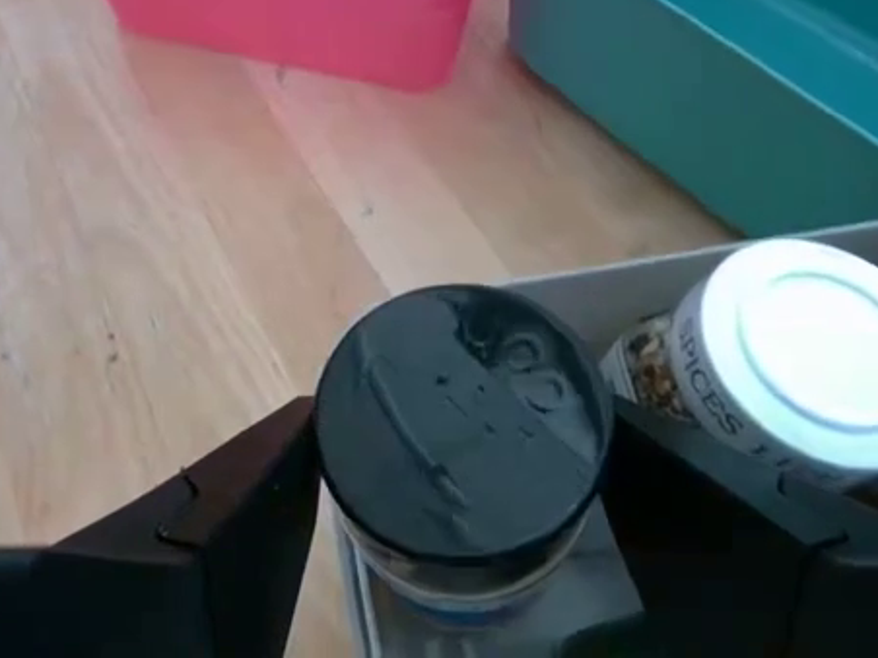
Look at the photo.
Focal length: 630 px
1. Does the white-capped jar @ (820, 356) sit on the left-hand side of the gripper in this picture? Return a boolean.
false
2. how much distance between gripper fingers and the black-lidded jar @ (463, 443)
2.2cm
